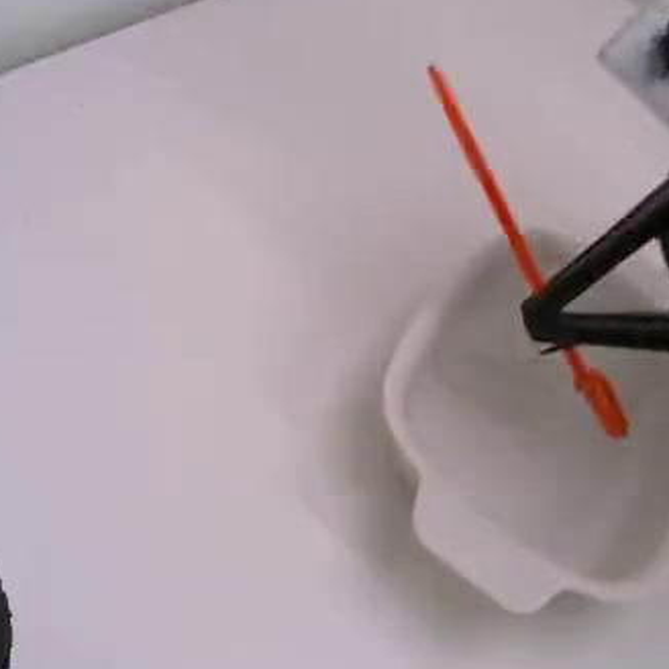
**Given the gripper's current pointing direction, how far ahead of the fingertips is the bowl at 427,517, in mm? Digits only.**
154

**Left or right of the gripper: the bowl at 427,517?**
right

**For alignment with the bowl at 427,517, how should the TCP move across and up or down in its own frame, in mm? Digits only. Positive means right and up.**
[11, -121]

